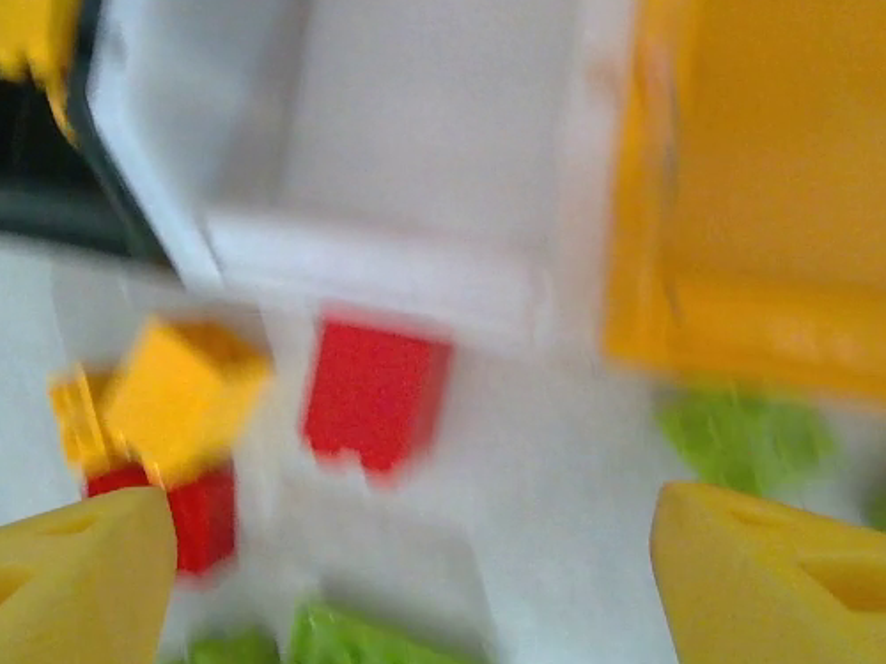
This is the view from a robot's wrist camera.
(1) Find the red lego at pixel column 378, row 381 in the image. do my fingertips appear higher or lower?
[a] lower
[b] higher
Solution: a
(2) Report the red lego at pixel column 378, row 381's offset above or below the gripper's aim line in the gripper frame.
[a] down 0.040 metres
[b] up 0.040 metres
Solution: a
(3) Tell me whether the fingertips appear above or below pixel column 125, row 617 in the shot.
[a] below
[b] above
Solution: b
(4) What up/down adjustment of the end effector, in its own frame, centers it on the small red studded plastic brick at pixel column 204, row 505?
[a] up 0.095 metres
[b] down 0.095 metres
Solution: b
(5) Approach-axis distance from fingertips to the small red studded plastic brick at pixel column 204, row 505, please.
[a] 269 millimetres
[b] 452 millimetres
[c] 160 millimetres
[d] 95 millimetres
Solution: d
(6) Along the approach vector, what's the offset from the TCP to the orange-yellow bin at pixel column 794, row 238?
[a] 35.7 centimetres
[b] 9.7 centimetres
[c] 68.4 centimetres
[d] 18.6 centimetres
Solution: b
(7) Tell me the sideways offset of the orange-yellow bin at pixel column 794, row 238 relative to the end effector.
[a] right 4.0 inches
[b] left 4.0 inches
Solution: a
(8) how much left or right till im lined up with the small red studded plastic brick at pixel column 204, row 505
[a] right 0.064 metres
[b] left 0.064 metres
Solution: b
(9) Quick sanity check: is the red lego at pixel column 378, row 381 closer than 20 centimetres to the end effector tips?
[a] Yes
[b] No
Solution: a
